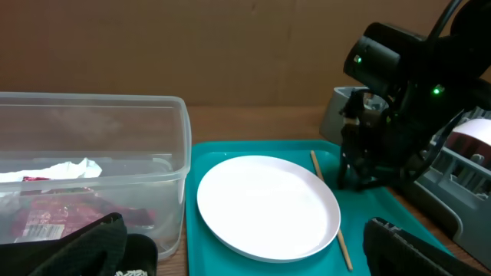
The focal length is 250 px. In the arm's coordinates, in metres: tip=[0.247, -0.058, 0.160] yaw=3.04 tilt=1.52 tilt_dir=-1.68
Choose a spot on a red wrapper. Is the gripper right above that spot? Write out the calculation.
Red wrapper: pixel (54, 215)
Going straight down, the gripper lands: below the image
Gap right in the image ≈ -0.145 m
Gap up in the image ≈ 0.081 m
Image right, in the arm's axes = (cos(yaw), sin(yaw)) = (cos(3.04), sin(3.04)) = (-0.995, 0.101)
Image up, in the arm's axes = (-sin(yaw), cos(yaw)) = (-0.101, -0.995)
Move = gap right × image right + gap up × image up = -0.145 × (-0.995, 0.101) + 0.081 × (-0.101, -0.995) = (0.136, -0.095) m
Target = tip + move = (0.247, -0.058) + (0.136, -0.095) = (0.383, -0.153) m
Length of the move = √(0.136² + (-0.095)²) = 0.166 m
Lined up (within 0.02 m)? 0.166 ≥ 0.02, so no
